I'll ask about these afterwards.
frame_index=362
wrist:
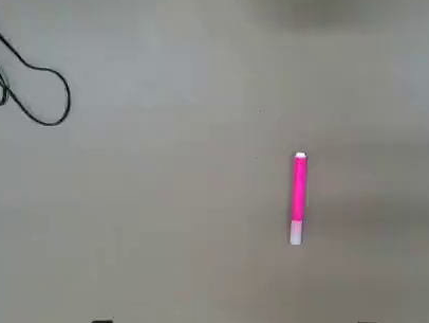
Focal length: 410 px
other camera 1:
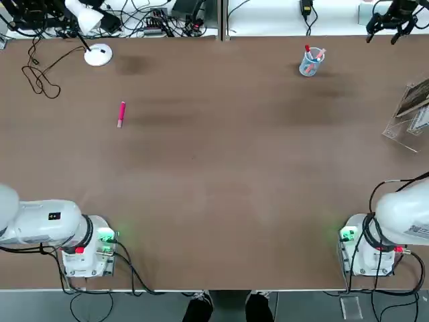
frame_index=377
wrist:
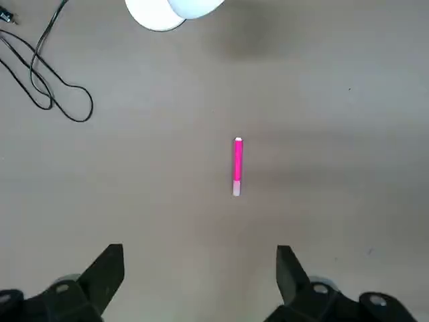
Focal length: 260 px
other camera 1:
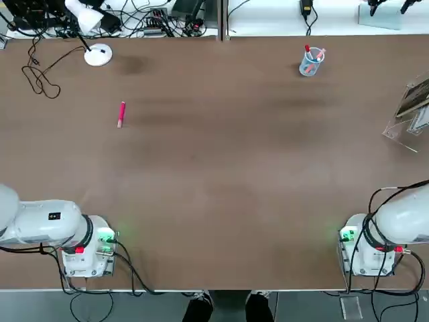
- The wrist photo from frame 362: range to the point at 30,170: 618 millimetres
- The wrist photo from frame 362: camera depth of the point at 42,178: 618 millimetres
